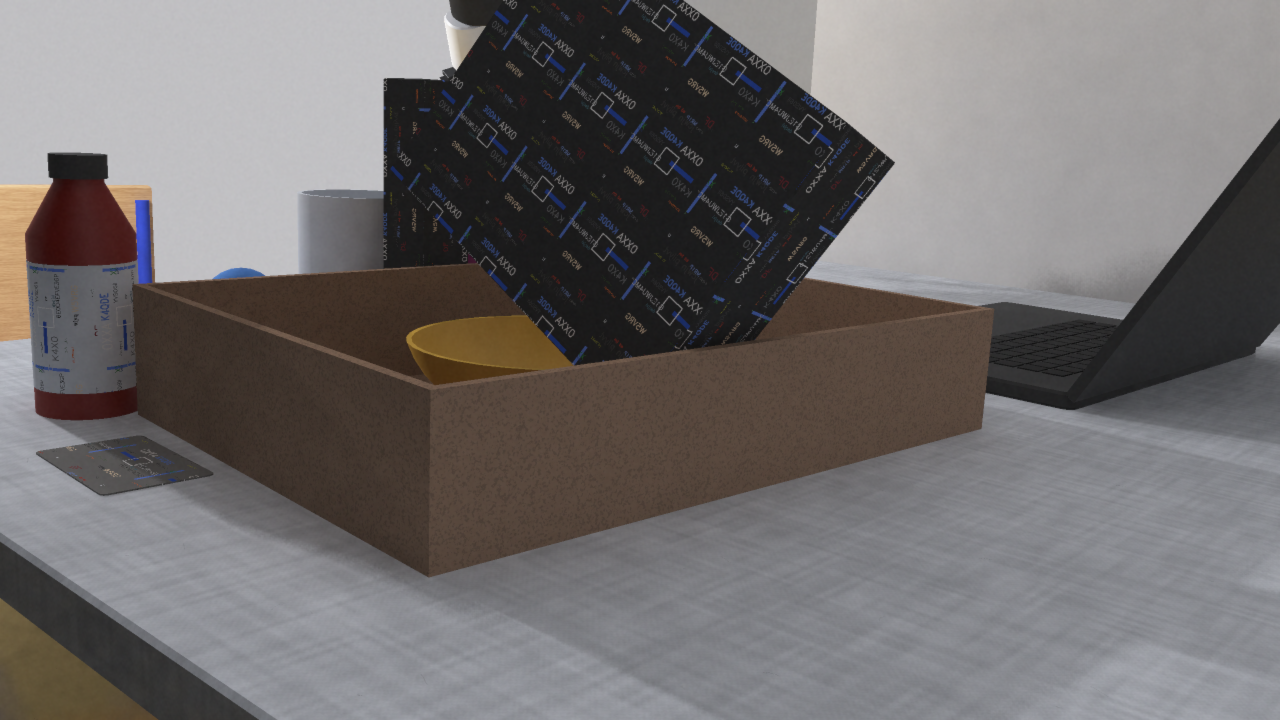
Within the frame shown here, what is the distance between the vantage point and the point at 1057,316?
1.114 m

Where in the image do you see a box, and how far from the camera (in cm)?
[635, 175], 57.2 cm

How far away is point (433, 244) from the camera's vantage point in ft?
2.659

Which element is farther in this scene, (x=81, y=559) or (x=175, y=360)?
(x=175, y=360)

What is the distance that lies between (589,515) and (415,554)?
3.24 inches

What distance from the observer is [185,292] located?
0.674 metres

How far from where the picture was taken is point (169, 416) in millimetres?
639

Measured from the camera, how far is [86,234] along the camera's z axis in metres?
0.640

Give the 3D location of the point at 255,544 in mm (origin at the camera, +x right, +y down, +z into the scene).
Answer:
(-158, 76, 486)

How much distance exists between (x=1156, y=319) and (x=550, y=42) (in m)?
0.436

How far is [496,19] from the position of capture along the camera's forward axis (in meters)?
0.636

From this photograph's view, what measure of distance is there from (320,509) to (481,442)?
3.99 inches

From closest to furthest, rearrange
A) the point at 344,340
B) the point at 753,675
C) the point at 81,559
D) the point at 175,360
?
the point at 753,675 < the point at 81,559 < the point at 175,360 < the point at 344,340

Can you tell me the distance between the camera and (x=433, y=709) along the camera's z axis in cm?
36.0

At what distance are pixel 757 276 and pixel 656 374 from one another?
0.232ft

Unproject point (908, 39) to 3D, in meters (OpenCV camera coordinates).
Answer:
(0.331, -0.395, 1.458)

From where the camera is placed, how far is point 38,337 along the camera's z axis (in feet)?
2.135

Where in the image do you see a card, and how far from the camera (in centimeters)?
[123, 465], 57.8 centimeters

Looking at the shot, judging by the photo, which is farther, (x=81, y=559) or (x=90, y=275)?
(x=90, y=275)
